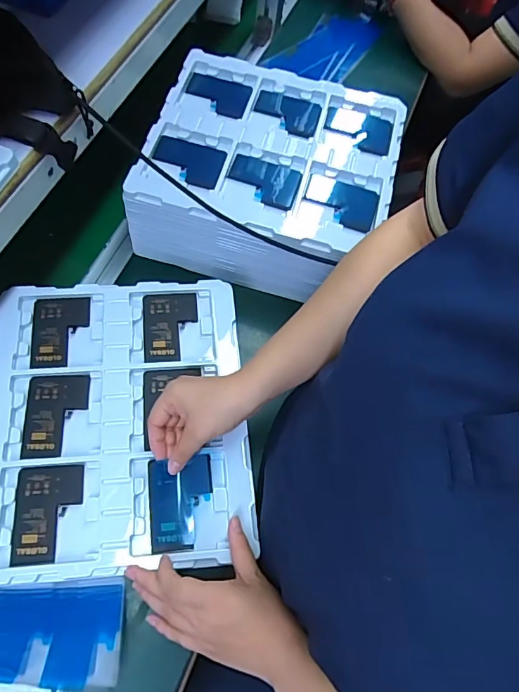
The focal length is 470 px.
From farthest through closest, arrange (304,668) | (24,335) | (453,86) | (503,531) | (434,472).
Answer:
(453,86) > (24,335) > (304,668) > (434,472) > (503,531)

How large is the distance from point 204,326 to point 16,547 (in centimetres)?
30.3

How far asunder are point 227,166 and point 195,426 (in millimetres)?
338

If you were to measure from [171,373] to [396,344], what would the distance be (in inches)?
13.33

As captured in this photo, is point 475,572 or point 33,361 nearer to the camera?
point 475,572

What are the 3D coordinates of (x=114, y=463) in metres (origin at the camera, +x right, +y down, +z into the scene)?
(-0.153, 0.123, 0.480)

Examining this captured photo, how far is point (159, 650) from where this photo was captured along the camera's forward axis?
0.489 m

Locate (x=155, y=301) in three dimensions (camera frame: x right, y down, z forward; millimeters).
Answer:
(-130, -55, 562)

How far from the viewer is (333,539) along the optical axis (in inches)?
10.25

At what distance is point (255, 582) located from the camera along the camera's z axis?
43.5 cm

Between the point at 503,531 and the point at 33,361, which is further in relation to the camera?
the point at 33,361

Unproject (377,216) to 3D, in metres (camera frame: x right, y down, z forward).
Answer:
(0.143, -0.159, 0.586)

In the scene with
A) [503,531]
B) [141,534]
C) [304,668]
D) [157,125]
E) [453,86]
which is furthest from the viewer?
[453,86]

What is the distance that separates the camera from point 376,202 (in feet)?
1.963

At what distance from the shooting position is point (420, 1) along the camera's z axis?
0.858 meters

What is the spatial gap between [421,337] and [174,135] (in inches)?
19.48

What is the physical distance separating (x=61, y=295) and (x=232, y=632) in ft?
1.321

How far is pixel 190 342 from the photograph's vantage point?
55.0 cm

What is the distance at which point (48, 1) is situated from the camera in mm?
506

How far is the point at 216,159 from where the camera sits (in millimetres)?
595

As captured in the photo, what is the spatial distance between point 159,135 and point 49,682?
0.607 m

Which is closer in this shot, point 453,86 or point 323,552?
point 323,552

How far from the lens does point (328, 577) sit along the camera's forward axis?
26.5 centimetres
